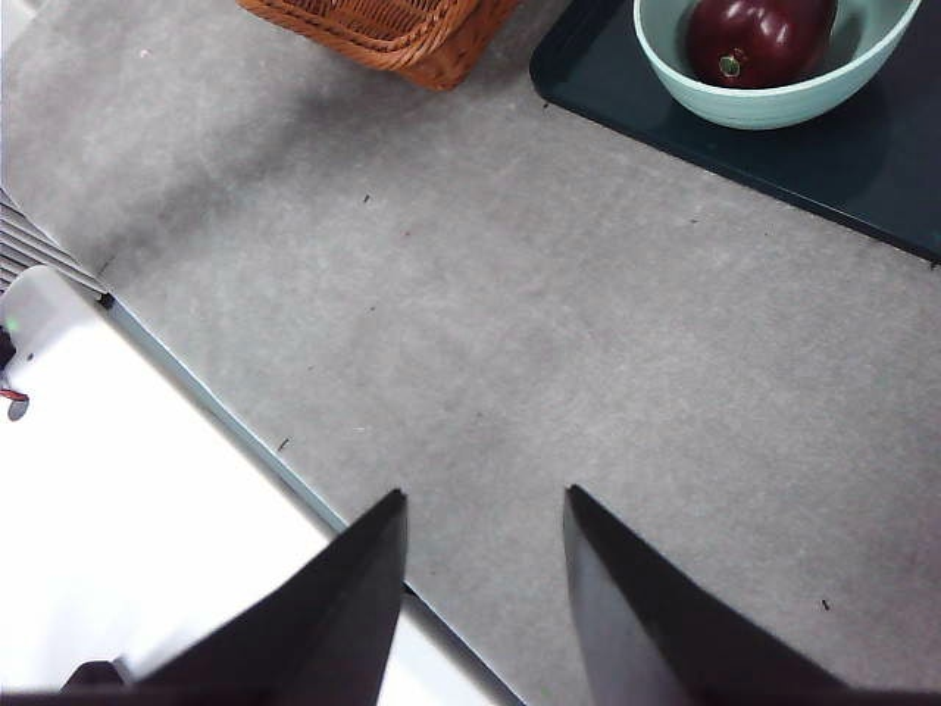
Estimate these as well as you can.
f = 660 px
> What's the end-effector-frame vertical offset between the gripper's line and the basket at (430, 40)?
Looks like 0.098 m up.
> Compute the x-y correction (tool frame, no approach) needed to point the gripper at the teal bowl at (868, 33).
0.183 m to the right and 0.099 m up.
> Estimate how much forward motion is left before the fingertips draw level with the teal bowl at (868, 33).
Approx. 0.245 m.
